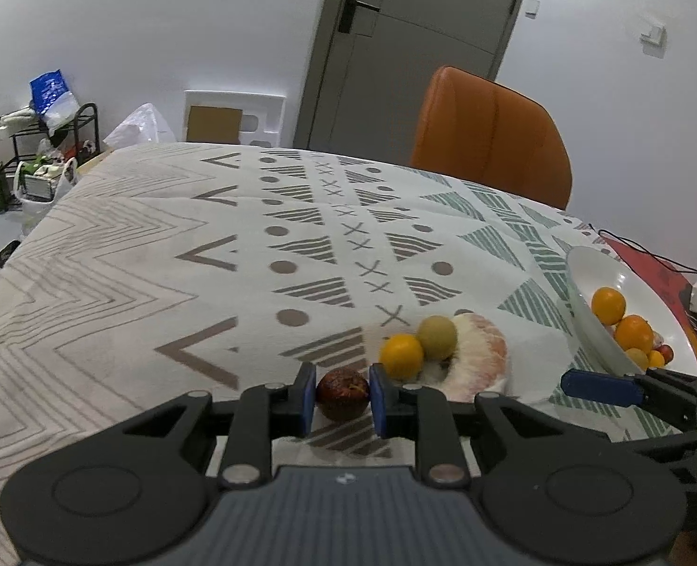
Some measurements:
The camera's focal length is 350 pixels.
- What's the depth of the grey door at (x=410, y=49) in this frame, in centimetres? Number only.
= 130.6
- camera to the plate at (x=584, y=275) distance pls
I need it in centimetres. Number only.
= 30.5
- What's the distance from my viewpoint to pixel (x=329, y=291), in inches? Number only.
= 8.7
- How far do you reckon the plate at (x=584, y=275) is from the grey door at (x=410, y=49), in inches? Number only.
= 56.9
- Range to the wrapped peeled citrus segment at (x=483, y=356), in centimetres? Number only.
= 19.7
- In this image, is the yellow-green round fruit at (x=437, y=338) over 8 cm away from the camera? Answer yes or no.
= yes
